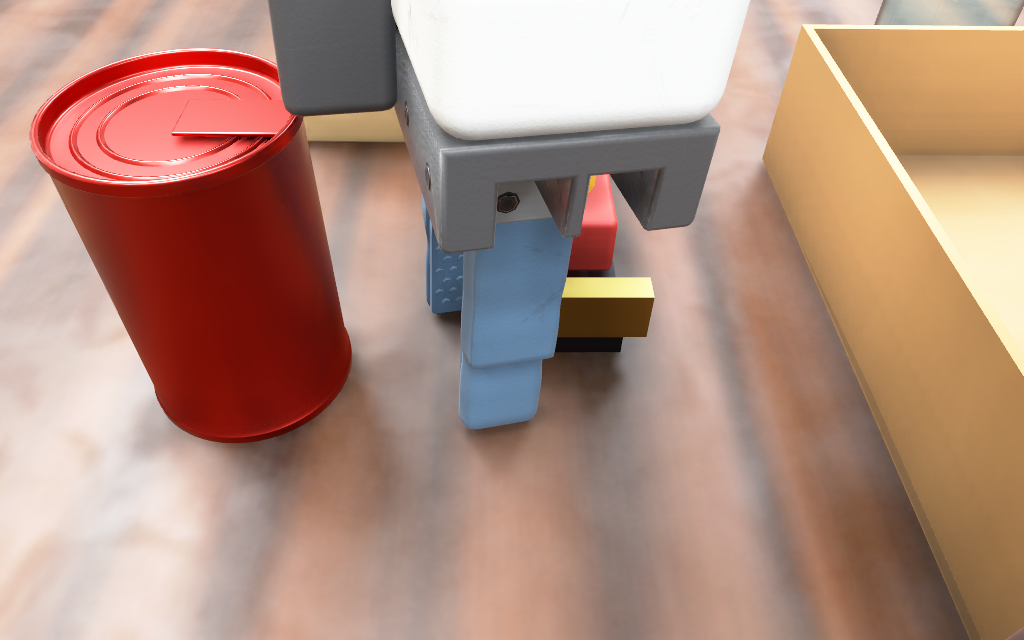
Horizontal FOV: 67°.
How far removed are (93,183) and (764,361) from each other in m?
0.181

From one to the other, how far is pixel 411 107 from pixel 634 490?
115 millimetres

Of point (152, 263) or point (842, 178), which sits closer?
point (152, 263)

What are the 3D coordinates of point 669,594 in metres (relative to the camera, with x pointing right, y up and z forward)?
(0.037, -0.064, 0.180)

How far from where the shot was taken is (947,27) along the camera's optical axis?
0.267 metres

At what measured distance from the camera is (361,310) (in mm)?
243

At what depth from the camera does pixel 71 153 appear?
15.9cm

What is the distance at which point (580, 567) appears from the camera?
18.4 cm

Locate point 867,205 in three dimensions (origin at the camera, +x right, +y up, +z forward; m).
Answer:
(0.102, 0.033, 0.221)

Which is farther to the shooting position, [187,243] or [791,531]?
[791,531]

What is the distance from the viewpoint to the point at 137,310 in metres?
0.175

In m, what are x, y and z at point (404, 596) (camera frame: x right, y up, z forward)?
(-0.025, -0.064, 0.178)

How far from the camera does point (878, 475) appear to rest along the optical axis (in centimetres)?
20.4

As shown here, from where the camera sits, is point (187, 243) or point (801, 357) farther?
point (801, 357)

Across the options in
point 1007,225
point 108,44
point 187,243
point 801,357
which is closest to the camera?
point 187,243

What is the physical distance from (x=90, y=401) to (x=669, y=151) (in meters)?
0.178

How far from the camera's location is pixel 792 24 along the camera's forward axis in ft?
1.283

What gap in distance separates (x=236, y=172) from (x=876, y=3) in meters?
0.385

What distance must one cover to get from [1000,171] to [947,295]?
0.496ft

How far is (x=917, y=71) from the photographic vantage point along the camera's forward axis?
277 millimetres

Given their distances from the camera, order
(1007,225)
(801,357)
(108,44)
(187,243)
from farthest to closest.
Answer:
(108,44), (1007,225), (801,357), (187,243)

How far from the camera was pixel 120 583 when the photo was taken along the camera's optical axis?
17.9 cm

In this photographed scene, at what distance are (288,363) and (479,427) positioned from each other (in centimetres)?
5.2
